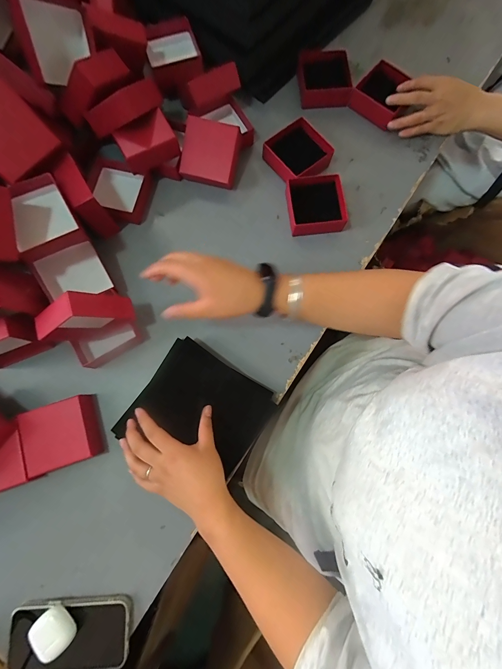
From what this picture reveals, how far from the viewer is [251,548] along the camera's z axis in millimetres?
326

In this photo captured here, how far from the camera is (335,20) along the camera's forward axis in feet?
2.07

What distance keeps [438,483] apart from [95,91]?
2.065ft

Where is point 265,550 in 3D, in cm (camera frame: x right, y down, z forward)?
(1.7, 25.5, 33.5)

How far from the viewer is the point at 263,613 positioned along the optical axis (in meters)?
0.31

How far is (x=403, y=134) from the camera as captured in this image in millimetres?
514

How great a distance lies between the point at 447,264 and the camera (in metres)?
0.34

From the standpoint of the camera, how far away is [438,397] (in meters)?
0.25

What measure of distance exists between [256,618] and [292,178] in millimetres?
598

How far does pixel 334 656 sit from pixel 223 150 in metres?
0.64

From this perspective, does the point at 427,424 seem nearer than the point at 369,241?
Yes

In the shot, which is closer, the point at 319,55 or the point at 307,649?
the point at 307,649

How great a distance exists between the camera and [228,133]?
1.475 feet

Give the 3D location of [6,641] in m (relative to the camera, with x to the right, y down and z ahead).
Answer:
(-0.324, 0.406, 0.375)

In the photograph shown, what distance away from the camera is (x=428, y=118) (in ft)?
1.63

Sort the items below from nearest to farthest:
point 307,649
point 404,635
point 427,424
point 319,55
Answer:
point 404,635 → point 427,424 → point 307,649 → point 319,55

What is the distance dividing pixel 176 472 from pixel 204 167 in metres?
0.45

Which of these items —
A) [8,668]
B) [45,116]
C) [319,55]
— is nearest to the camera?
[8,668]

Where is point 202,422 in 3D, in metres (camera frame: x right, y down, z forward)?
(-0.065, 0.118, 0.378)

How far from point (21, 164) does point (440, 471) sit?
595 mm

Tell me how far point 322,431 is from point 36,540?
1.511 ft

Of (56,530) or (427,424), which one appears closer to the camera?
(427,424)

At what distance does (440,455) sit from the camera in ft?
0.78
